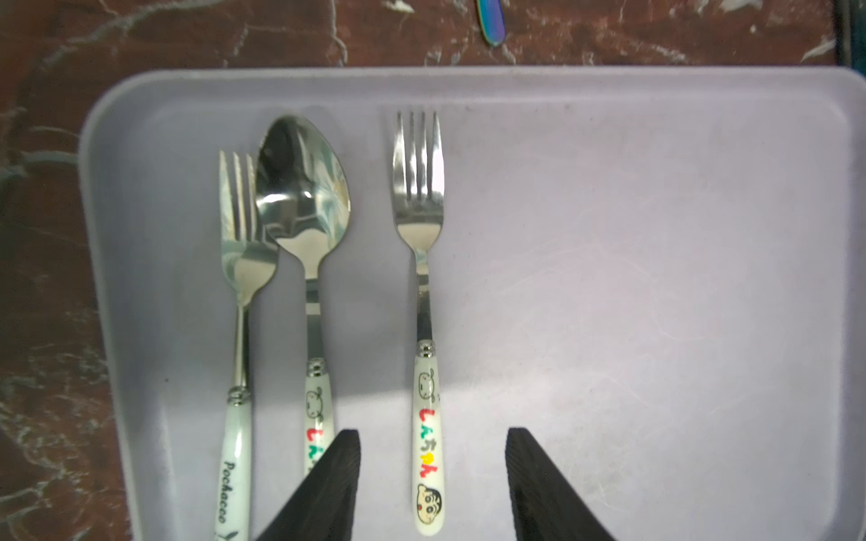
Q1. What translation of the gripper, in its own frame, lands the fingertips on the cartoon-handled fork near 418,196? Use cm. Leave out the unit. Count right and up and forward as positive.
A1. -0.7, 5.2, 7.9

